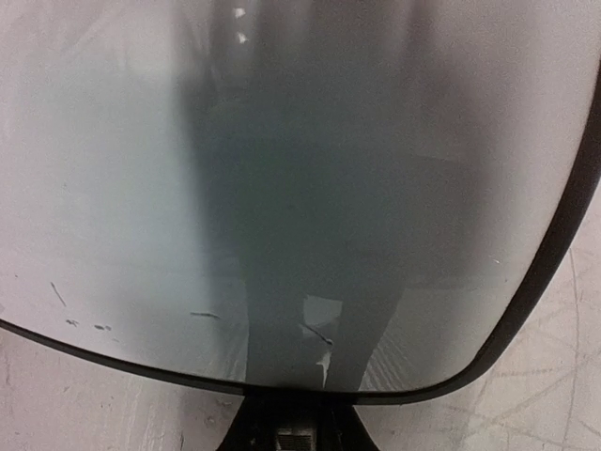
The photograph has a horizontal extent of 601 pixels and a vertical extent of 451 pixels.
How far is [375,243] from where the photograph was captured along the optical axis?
61 mm

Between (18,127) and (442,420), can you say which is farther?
(442,420)

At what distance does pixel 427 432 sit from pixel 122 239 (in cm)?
11.4

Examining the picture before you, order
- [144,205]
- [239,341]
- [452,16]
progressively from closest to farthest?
[452,16] → [144,205] → [239,341]

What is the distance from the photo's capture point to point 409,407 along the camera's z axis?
3.73 inches

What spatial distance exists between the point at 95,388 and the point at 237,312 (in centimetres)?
8.2

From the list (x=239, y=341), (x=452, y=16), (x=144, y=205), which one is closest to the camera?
(x=452, y=16)

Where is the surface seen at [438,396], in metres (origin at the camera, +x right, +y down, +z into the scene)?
(0.050, 0.059, 0.095)

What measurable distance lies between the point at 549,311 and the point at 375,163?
11.5 centimetres

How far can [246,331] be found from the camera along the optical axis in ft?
0.263

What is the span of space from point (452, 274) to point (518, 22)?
0.168ft

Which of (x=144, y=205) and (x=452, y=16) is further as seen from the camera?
(x=144, y=205)

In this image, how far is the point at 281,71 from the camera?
0.149ft

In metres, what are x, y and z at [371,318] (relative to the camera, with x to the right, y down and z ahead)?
(0.018, 0.022, 0.073)

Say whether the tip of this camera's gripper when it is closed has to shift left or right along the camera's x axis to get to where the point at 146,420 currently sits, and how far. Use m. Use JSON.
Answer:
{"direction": "left", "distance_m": 0.057}

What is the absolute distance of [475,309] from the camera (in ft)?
0.227

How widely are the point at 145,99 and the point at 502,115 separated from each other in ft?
0.201

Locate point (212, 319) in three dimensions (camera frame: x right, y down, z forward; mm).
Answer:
(-21, 24, 80)

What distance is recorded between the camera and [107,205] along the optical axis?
63mm

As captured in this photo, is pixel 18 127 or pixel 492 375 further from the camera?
pixel 492 375

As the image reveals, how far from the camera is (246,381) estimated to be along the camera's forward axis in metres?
0.097

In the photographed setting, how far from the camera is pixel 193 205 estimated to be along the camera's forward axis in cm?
6.0

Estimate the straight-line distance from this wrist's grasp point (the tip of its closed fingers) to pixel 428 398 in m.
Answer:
0.045

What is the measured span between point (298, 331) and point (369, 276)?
24mm

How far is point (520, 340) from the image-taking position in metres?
0.100

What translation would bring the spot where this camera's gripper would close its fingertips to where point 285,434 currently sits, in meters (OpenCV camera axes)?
(-0.005, 0.010, -0.012)

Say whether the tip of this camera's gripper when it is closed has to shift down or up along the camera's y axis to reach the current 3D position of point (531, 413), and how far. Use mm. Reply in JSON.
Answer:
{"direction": "down", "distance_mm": 23}
